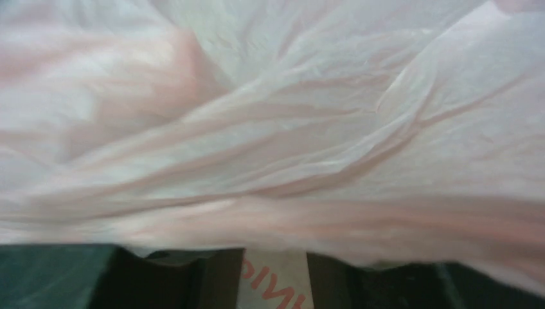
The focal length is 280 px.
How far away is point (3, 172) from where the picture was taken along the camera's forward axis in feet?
0.28

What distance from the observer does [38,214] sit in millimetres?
82

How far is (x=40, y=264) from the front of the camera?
0.03 m

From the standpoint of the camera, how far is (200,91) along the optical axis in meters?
0.09

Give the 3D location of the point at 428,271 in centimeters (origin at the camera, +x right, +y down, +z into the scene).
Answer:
(2.1, 1.6, 3.8)

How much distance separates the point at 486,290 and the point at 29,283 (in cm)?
5.1

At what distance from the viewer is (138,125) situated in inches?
3.57

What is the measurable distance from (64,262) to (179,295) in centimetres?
2.6

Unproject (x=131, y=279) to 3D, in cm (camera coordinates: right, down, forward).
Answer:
(-2.2, 1.8, 4.1)

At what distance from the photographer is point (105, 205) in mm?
82

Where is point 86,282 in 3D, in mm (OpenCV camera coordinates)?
(-23, 15, 33)

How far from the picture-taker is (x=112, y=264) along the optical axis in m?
0.04

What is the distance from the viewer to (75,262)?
0.110ft

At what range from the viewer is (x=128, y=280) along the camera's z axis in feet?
0.13
